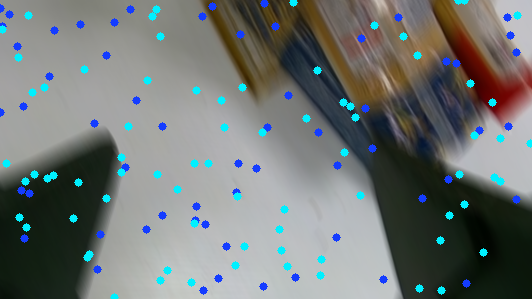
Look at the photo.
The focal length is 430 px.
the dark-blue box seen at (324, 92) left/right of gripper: right
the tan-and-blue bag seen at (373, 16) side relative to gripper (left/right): right
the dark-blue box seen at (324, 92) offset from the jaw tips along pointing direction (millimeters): 118
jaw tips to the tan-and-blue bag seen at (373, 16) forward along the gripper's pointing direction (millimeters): 104
